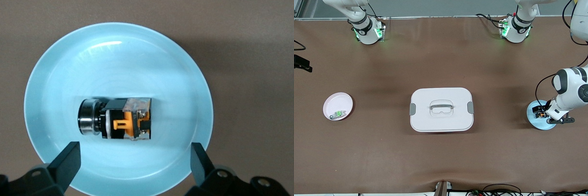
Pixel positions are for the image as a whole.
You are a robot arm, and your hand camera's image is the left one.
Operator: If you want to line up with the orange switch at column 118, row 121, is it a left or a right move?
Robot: To bring the tool in line with the orange switch at column 118, row 121, nudge it left.
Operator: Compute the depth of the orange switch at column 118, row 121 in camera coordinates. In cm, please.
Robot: In camera coordinates, the orange switch at column 118, row 121 has a depth of 16.6 centimeters.
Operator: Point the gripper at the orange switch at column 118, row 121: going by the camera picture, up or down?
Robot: In image space, the end effector points at the orange switch at column 118, row 121 after moving up.
